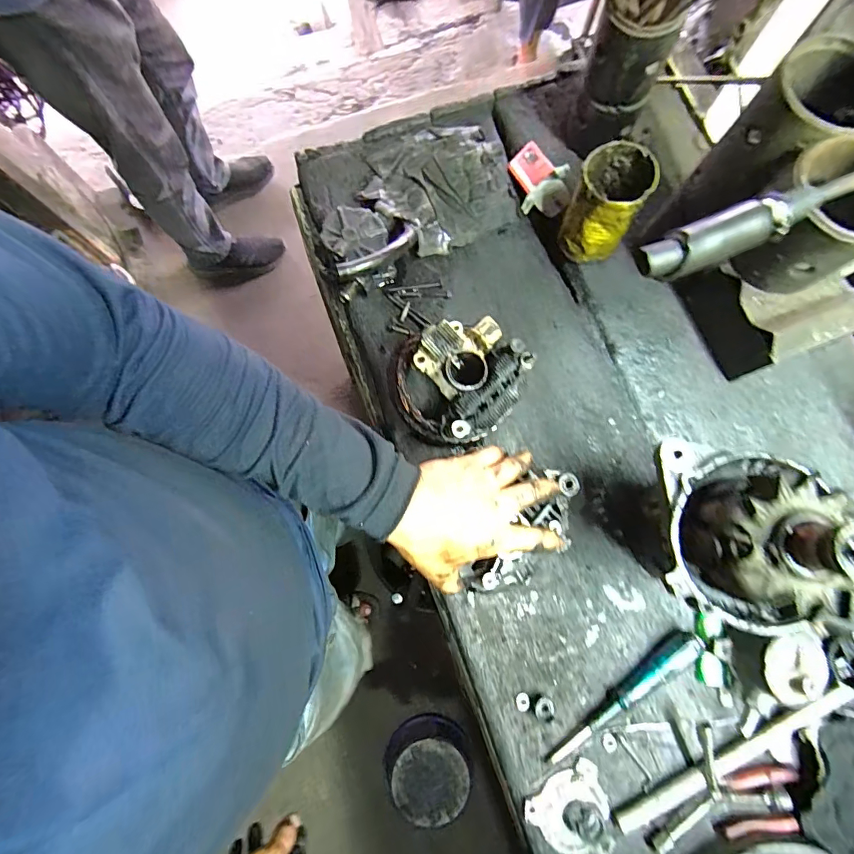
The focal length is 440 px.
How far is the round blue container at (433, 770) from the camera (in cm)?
110.5
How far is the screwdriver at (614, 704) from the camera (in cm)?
44.9
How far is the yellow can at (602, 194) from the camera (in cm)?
51.2
